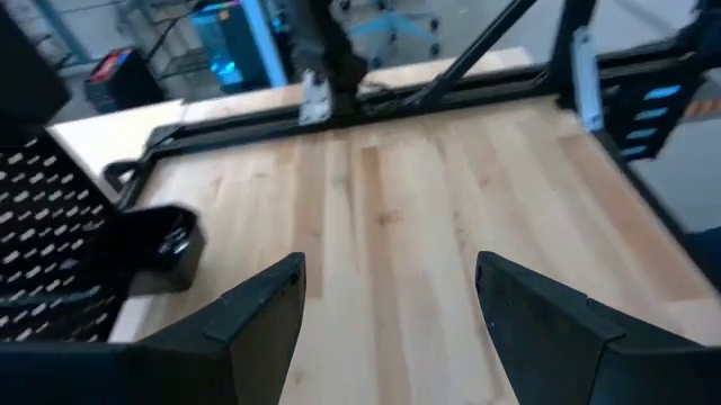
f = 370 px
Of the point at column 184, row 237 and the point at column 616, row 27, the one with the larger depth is the point at column 616, row 27.
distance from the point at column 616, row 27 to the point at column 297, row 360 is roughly 2.89 m
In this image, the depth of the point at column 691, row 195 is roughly 1.34 m.
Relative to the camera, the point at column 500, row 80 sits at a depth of 0.64 m.
